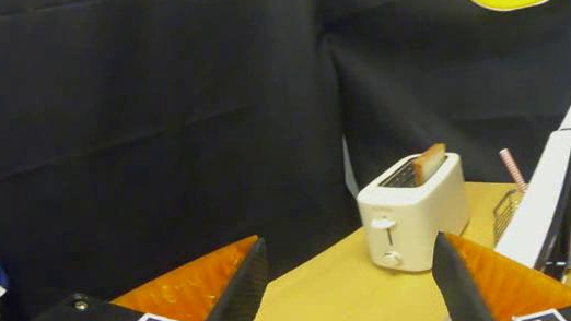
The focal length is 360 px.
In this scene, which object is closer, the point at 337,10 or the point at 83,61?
the point at 83,61

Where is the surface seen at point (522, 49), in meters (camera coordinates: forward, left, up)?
(0.584, -0.483, 0.248)

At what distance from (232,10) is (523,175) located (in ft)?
2.75

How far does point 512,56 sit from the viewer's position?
1.991 feet

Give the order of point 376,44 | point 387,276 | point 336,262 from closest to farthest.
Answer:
point 387,276 < point 336,262 < point 376,44

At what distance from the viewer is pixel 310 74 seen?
0.96 m

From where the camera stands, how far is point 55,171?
66.9cm

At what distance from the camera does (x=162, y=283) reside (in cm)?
11.6

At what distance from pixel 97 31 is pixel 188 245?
0.60 meters

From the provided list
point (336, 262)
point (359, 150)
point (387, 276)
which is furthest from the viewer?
point (359, 150)

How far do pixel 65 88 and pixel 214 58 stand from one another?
0.37 m

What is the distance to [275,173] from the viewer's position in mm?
932

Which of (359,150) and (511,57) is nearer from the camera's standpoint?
(511,57)

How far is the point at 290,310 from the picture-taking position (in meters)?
0.52

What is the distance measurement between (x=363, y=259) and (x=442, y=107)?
0.46 m

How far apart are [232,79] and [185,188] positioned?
0.32 metres

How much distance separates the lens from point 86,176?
706 millimetres

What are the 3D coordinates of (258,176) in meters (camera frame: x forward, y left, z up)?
(0.910, 0.069, -0.047)

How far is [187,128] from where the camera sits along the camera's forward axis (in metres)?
0.81

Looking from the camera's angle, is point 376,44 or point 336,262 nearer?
point 336,262

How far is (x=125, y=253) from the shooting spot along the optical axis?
76.1 centimetres

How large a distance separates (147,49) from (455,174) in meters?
0.70

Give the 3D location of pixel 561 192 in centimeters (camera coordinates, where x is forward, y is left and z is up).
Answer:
(21.9, -21.0, -4.0)
